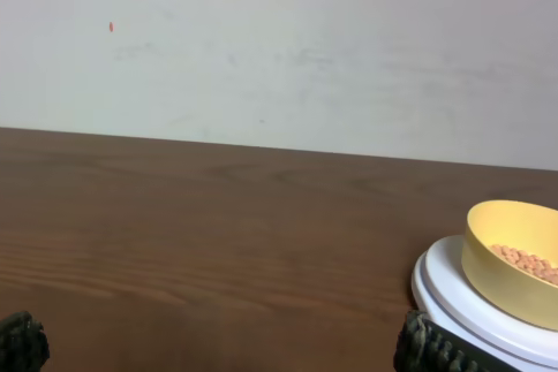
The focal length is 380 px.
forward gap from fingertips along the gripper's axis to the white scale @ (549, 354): 11.2 centimeters
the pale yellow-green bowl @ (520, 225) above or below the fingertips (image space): above
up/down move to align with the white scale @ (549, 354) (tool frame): down by 13.0 centimeters
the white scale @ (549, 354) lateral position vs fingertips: right by 22.1 centimeters
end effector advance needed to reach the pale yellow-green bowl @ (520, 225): 21.7 centimeters
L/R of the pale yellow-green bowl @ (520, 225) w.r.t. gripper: right
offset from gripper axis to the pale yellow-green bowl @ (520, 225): right by 26.0 centimeters / down by 8.7 centimeters
